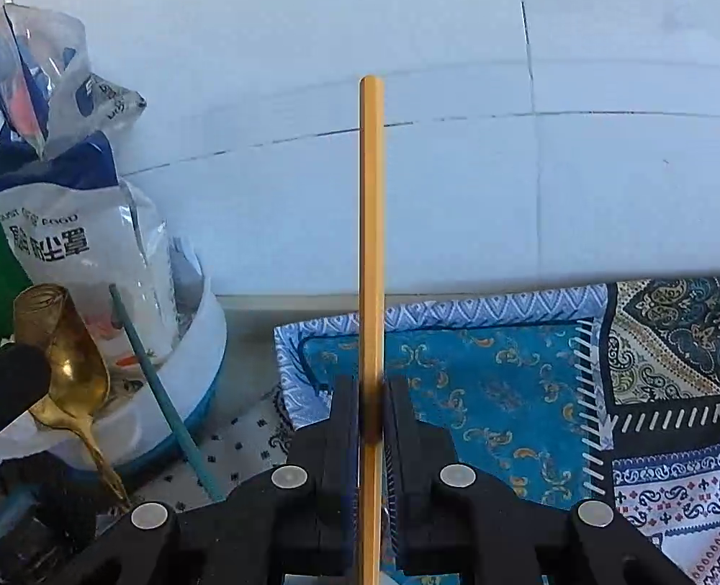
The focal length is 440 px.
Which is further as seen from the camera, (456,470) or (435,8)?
(435,8)

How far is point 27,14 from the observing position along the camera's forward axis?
0.636 ft

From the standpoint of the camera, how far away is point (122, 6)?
0.210 m

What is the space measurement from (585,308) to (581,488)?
4.55 inches

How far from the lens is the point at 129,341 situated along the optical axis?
9.09 inches

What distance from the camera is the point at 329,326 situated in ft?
1.062

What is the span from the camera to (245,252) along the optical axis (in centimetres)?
33.2

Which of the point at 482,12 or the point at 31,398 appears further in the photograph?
the point at 482,12

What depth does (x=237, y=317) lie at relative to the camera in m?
0.366

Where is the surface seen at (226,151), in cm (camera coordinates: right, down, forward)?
(-8.9, -9.3, 27.5)

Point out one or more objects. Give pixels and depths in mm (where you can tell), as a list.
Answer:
- patterned blue cloth (520, 381): 294 mm
- white tiled wall (520, 21): 180 mm
- long tan chopstick (370, 251): 125 mm
- teal stick (159, 390)

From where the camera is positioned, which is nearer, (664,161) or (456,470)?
(456,470)

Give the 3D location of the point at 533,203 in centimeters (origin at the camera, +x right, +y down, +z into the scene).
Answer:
(10.4, -5.3, 24.9)

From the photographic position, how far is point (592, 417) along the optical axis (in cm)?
25.6

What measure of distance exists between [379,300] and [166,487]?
224 mm

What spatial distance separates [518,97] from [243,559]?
232 millimetres

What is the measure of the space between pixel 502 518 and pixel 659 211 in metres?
0.242

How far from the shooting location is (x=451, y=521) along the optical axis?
0.241ft
